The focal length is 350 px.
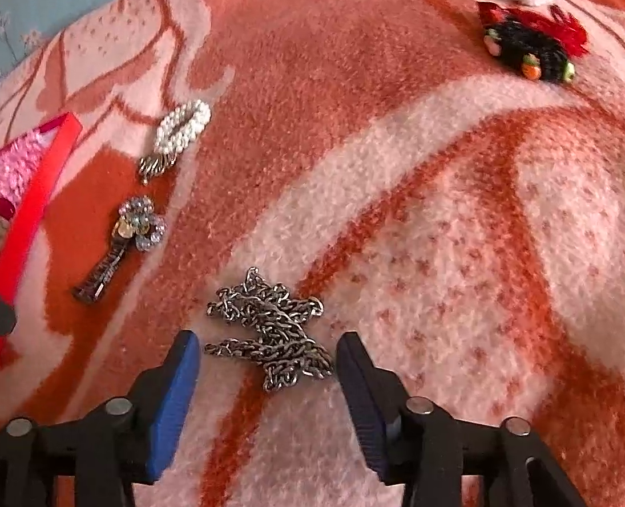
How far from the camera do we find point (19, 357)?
0.19m

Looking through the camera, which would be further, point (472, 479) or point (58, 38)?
point (58, 38)

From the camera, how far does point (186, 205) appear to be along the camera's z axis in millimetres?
225

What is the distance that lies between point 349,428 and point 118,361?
0.424 feet

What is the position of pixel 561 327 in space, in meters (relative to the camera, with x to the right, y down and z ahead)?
(0.103, 0.030, 0.116)

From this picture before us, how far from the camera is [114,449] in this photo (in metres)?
0.06

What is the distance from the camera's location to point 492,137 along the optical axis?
0.17 metres

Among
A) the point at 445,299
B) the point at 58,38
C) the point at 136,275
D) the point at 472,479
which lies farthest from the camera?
the point at 58,38

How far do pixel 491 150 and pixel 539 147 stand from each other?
0.104ft

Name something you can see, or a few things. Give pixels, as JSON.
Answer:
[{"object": "silver chain", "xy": [269, 333]}]

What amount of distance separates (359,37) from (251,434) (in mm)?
293

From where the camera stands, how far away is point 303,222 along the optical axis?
180mm

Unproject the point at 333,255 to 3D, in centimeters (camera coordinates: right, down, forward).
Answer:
(1.0, 0.1, 16.4)

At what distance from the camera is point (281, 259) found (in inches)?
6.75

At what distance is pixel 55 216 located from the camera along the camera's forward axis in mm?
259

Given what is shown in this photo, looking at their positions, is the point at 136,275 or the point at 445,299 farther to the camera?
the point at 136,275

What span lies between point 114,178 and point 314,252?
0.720 feet

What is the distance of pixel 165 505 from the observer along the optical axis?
106 millimetres
